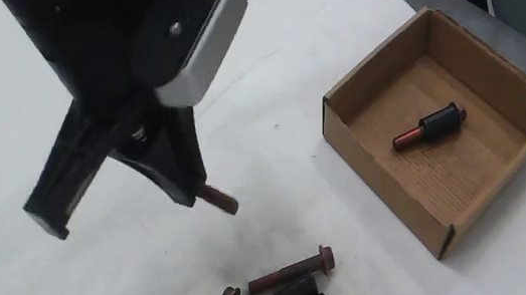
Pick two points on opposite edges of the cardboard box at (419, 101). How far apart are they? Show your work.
Real span ≈ 13.3 cm
Edge pixels: (371, 53), (504, 186)
Span in pixels = √((504 − 371)² + (186 − 53)²) = 188 px
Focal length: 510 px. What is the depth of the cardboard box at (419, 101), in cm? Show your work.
Distance = focal length × real span ÷ span in pixels = 510 × 13.3 ÷ 188 = 36.1 cm
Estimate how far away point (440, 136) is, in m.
0.386
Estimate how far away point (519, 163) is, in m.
0.331
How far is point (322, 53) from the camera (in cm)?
44.0
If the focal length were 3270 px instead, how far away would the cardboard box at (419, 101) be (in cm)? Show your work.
Distance = focal length × real span ÷ span in pixels = 3270 × 13.3 ÷ 188 = 231.3 cm
